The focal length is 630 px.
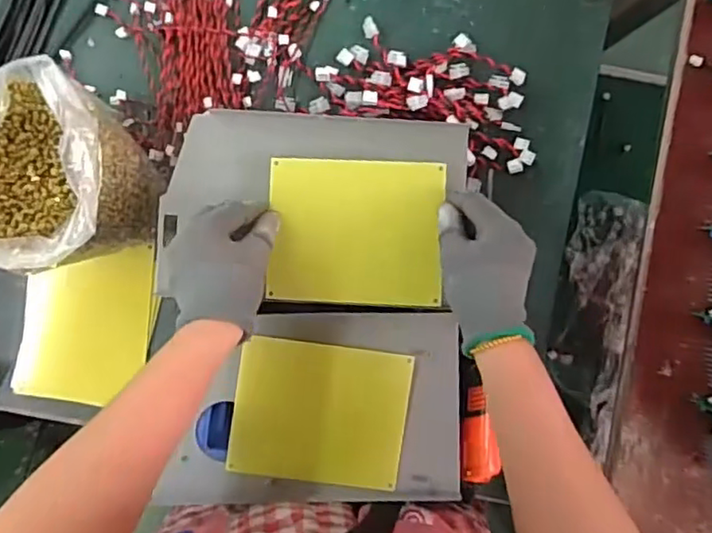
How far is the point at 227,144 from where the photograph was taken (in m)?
0.57

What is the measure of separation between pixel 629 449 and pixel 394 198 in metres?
0.33

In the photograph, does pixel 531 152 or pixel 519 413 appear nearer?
pixel 519 413

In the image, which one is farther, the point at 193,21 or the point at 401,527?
the point at 193,21

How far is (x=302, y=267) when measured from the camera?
1.825 ft

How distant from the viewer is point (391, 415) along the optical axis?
58.3 centimetres

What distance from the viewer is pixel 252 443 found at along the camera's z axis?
1.888 ft

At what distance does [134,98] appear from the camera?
0.64 metres

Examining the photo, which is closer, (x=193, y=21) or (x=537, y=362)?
(x=537, y=362)

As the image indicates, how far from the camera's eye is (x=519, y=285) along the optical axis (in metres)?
0.50

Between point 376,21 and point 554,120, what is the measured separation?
0.21 meters

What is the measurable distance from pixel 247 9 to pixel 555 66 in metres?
0.33

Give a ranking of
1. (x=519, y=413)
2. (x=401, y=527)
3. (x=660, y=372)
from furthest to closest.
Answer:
(x=660, y=372) > (x=401, y=527) > (x=519, y=413)

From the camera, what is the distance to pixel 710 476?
606 mm

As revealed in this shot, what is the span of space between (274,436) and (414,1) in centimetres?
45.9

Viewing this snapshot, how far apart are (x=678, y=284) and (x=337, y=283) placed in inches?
12.99

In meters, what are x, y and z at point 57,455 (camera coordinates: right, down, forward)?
(-0.191, 0.120, 0.410)

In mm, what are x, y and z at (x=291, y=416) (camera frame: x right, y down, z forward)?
(-59, 135, 582)

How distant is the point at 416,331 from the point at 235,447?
19.3cm

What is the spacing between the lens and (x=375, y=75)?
63.8 cm

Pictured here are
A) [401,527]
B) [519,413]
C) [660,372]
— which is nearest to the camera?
[519,413]

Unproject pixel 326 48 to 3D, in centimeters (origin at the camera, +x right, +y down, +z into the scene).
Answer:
(-3.1, -22.9, 64.4)

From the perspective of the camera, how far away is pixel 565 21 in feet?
2.14
